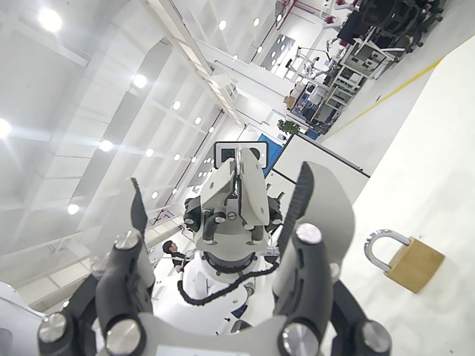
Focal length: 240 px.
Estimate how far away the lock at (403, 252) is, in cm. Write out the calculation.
Real size ≈ 4.4 cm
Edges: (388, 278), (412, 237)
Size in the image = √((412 − 388)² + (278 − 237)²) = 48 px
Depth = focal length × real size ÷ size in the image = 240 × 4.4 ÷ 48 = 22.0 cm
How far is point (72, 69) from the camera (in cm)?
298.1
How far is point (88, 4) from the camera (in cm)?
271.2
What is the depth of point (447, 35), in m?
2.423
